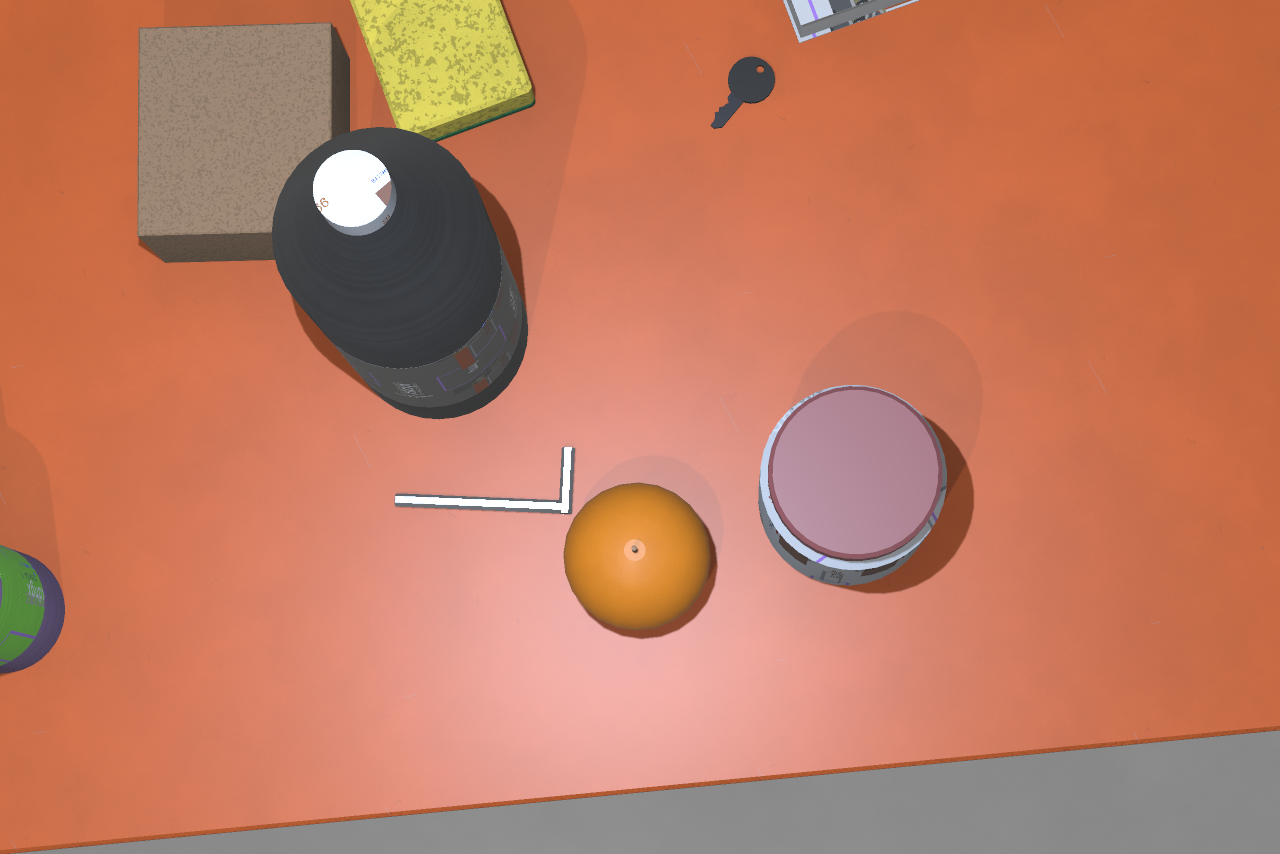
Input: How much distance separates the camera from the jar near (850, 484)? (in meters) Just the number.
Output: 1.20
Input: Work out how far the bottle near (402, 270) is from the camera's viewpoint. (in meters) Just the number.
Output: 1.07
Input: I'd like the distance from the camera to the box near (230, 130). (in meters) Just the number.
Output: 1.28
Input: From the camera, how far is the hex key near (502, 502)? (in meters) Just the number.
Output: 1.31
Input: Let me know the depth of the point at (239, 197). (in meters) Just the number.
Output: 1.28
